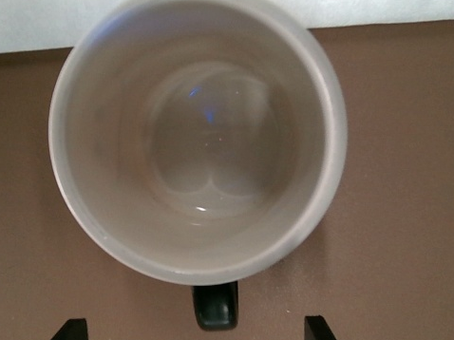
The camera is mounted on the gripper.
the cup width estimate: 4 in
